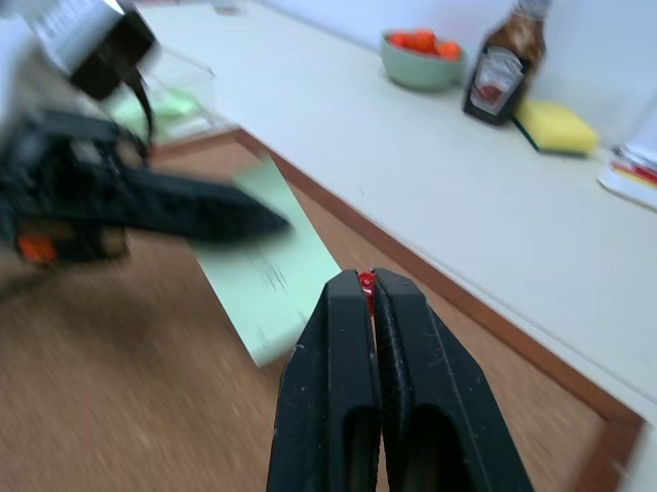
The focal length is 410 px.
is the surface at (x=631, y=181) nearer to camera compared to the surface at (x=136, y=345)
No.
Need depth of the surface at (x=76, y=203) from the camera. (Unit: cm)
14.8
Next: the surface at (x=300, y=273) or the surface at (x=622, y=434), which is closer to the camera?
surface at (x=300, y=273)
